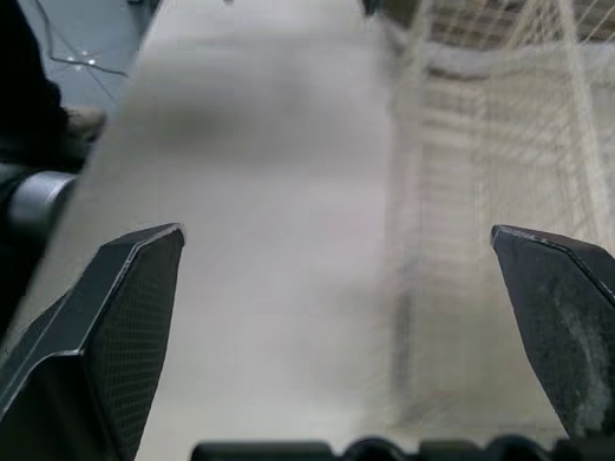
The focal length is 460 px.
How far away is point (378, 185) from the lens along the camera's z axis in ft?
1.069

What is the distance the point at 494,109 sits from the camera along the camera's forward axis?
0.359 metres

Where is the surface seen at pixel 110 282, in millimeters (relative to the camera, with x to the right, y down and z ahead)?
(-30, 8, 69)

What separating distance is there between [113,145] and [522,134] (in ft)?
0.995

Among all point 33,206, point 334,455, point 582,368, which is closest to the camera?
point 334,455

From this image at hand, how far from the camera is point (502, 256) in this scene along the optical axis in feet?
0.326

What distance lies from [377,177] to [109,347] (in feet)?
0.919

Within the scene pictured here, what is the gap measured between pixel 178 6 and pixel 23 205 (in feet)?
0.749

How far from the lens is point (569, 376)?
74 mm

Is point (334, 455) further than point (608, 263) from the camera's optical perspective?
No

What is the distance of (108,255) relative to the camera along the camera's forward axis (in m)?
0.076

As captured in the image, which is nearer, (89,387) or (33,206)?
(89,387)

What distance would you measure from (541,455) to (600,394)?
22mm

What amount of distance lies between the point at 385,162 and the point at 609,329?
0.278 metres

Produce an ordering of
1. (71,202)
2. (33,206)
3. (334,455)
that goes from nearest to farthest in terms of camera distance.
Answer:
(334,455)
(71,202)
(33,206)

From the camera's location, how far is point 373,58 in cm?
38.1

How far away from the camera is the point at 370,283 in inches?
11.44

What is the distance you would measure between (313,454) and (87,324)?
35mm

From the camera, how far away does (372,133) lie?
0.346 metres

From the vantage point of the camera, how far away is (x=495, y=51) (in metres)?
0.362

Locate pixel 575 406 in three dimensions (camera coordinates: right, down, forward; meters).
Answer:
(0.043, 0.028, 0.073)

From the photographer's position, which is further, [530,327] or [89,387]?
[530,327]

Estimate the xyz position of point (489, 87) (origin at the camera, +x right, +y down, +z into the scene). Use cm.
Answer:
(14.6, -11.5, 36.6)
